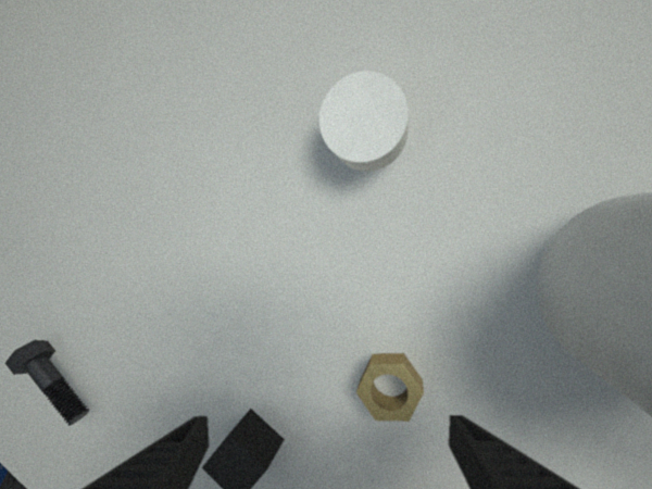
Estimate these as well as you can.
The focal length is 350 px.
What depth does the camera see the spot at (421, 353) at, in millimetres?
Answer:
162 millimetres.
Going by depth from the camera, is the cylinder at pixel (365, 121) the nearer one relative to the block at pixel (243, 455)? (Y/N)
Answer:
Y.
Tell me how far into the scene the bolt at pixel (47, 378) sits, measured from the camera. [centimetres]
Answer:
19.7 centimetres.
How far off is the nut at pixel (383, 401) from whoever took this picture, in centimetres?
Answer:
16.0 centimetres.
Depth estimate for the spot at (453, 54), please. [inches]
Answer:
6.0 inches.
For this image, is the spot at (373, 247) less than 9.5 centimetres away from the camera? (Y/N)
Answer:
N.
